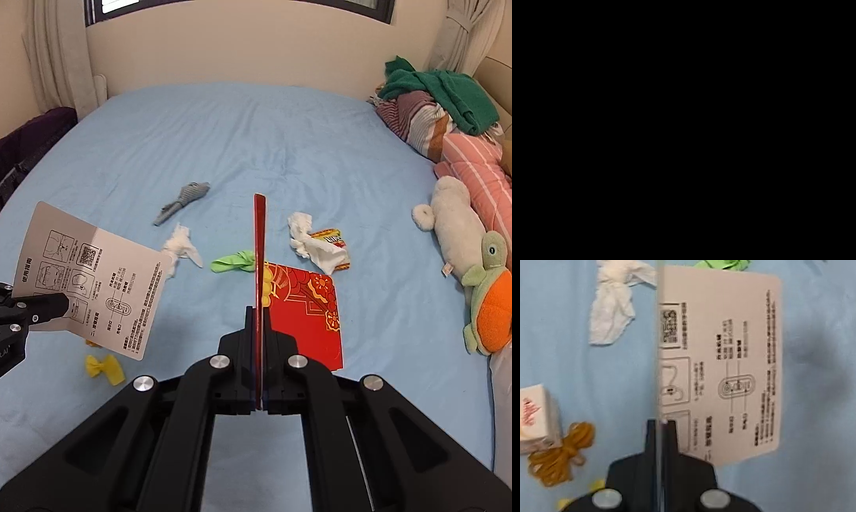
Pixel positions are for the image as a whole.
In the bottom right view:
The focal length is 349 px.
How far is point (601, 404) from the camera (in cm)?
31.7
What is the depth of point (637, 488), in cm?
9.0
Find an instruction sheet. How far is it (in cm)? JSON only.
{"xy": [721, 366], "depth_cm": 14.4}
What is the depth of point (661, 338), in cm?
12.9
